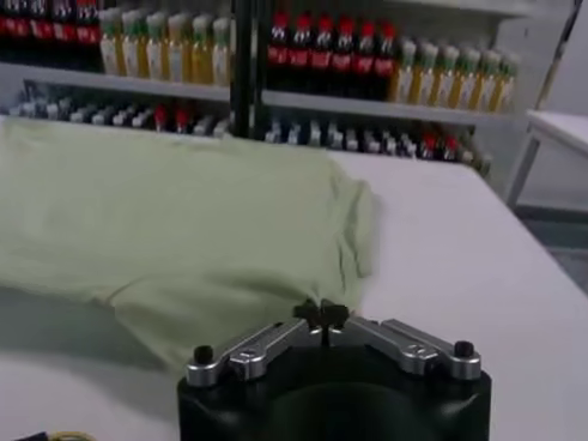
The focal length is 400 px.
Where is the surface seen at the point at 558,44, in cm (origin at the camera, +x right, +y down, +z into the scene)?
(80.2, -53.1, 116.4)

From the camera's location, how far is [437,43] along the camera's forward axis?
141.1 centimetres

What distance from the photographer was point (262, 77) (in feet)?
4.361

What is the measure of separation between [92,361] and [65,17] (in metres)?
1.361

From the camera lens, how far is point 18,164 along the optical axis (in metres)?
0.556

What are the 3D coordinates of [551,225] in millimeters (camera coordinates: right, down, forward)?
(1438, 29, 2141)

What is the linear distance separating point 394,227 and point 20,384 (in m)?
0.406

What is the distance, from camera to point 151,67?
1.340 metres

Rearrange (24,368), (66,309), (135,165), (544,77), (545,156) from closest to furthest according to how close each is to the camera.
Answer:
1. (24,368)
2. (66,309)
3. (135,165)
4. (544,77)
5. (545,156)

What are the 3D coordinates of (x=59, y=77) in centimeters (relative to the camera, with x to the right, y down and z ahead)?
(-77.0, -47.0, 133.5)

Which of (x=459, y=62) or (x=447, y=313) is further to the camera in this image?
(x=459, y=62)

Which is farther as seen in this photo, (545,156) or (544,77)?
(545,156)

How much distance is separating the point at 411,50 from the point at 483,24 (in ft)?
1.581

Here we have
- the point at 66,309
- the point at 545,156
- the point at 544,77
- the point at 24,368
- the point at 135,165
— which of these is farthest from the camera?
the point at 545,156

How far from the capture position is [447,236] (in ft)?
1.629

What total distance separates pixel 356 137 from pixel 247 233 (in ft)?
3.902

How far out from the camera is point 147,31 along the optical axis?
1.322 m

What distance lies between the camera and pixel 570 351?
33.8cm

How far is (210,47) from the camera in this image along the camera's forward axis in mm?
1316

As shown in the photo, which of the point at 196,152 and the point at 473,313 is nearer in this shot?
the point at 473,313

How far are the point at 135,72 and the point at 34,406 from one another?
50.96 inches

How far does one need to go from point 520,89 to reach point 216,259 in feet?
4.373

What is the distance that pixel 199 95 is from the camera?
1.361 m
